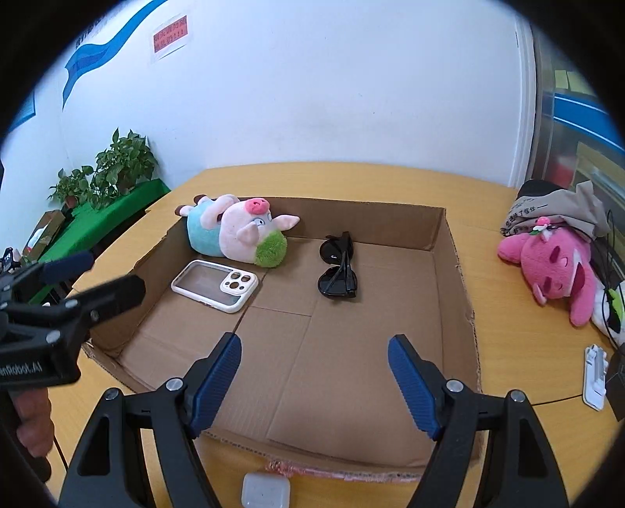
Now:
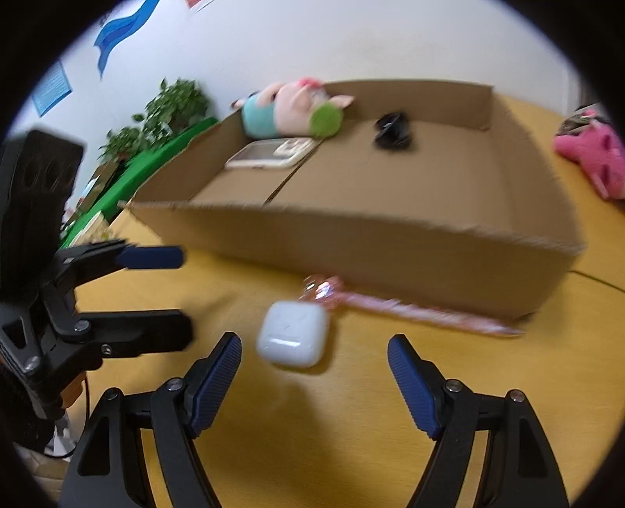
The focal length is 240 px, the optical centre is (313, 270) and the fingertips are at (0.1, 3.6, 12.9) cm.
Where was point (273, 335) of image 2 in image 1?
[252, 500]
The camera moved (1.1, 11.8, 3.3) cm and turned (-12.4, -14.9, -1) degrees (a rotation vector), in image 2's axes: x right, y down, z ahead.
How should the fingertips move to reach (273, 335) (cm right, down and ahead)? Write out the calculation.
Same point in image 1: (252, 500)
Lens distortion: too large to triangulate
Estimated depth ~ 14.1 cm
Right of the camera ~ -2.5 cm
Down from the camera ~ 3.9 cm
From the fingertips = (right, down, depth) - fingertips = (-2.5, 3.9, 14.1) - (0.1, 3.6, 12.9) = (-2.6, 0.3, 1.2) cm
Would closing now pinch that exact spot? maybe
